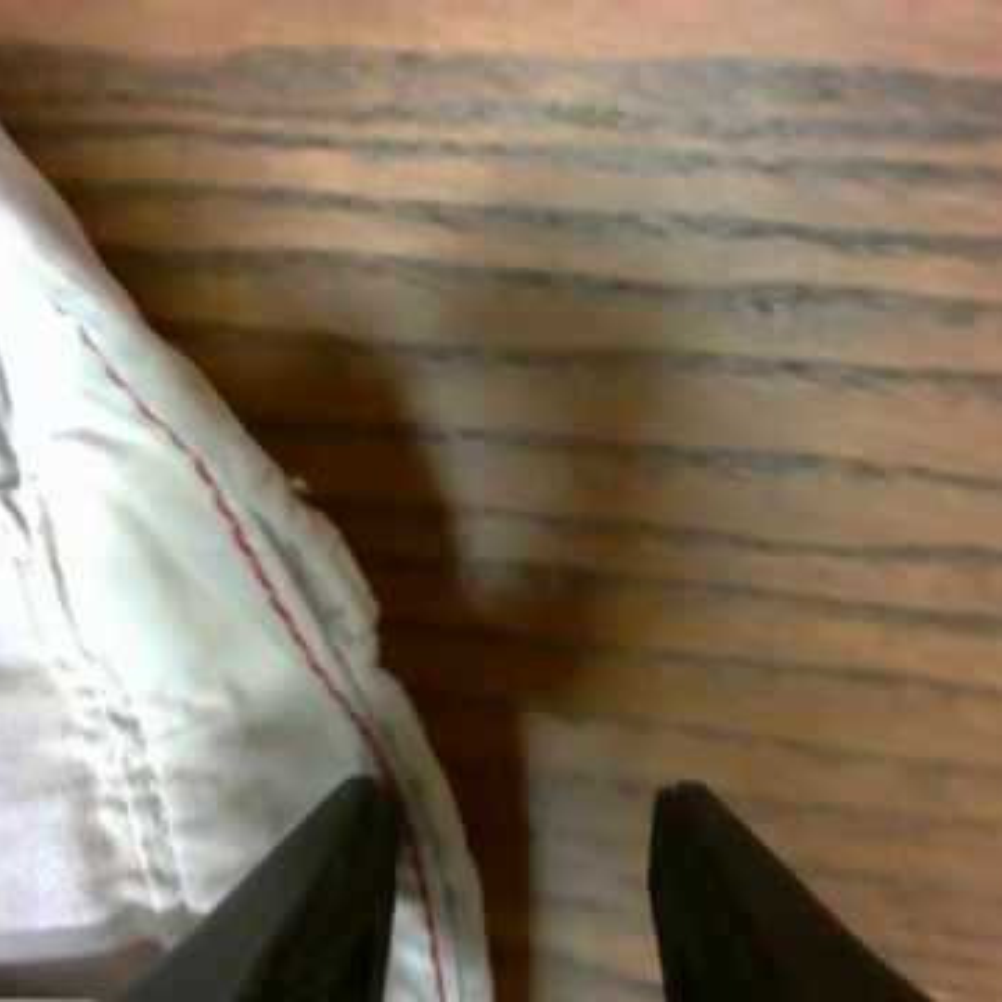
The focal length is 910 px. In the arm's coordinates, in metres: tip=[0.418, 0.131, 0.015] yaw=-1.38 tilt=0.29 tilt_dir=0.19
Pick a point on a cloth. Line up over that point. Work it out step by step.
Cloth: at (18, 691)
Spot straight below the gripper: (520, 747)
Gap right in the image ≈ -0.062 m
Gap up in the image ≈ 0.008 m
Image right, in the arm's axes = (cos(yaw), sin(yaw)) = (cos(-1.38), sin(-1.38)) = (0.190, -0.982)
Image up, in the arm's axes = (-sin(yaw), cos(yaw)) = (0.982, 0.190)
Move = gap right × image right + gap up × image up = -0.062 × (0.190, -0.982) + 0.008 × (0.982, 0.190) = (-0.004, 0.062) m
Target = tip + move = (0.418, 0.131) + (-0.004, 0.062) = (0.414, 0.193) m
Length of the move = √((-0.004)² + 0.062²) = 0.062 m
Lined up before moving (within 0.02 m)? 0.062 ≥ 0.02, so no
